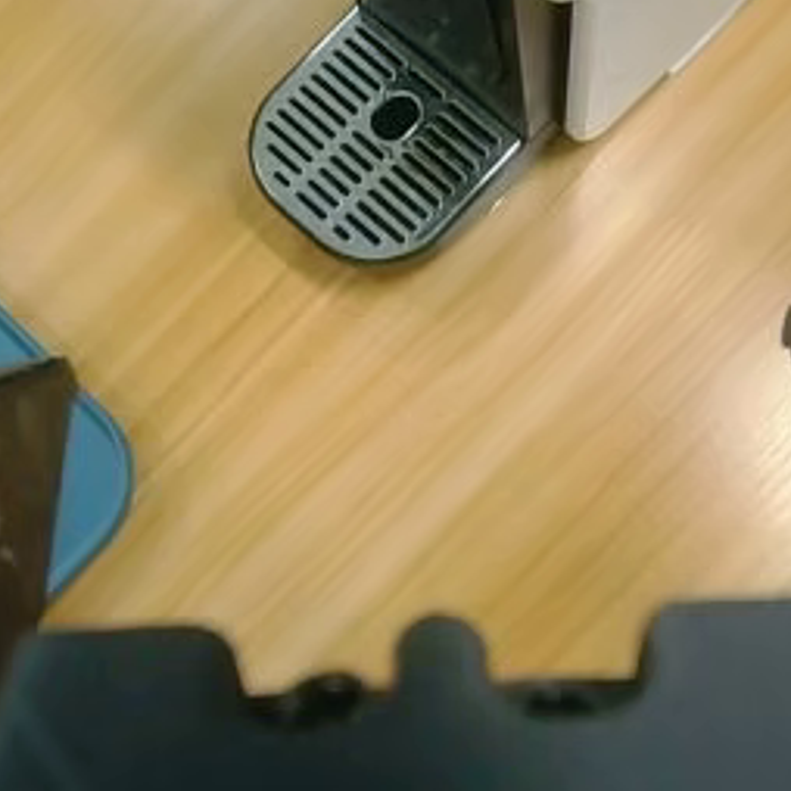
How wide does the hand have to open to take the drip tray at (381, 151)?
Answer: about 0.081 m
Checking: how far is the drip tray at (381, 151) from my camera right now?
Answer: about 0.323 m
